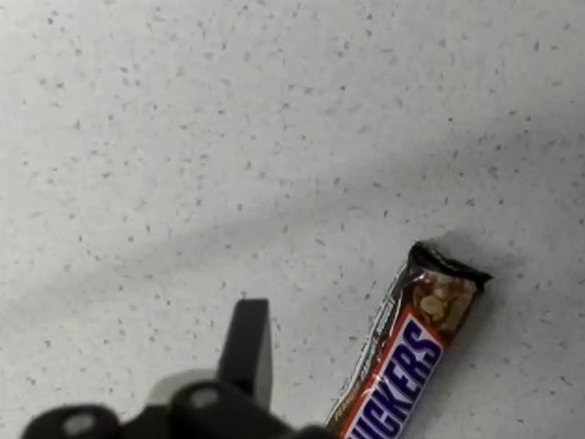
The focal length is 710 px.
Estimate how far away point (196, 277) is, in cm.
29.4
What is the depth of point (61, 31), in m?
0.265
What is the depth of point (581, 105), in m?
0.269
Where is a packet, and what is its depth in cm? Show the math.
Position in the image: (400, 367)
Edge pixels: (372, 332), (435, 368)
Size in the image = √((435 - 372)² + (368 - 332)²) = 73 px
True size ≈ 2.8 cm
Depth = focal length × true size / size in the image = 710 × 2.8 / 73 = 27.2 cm
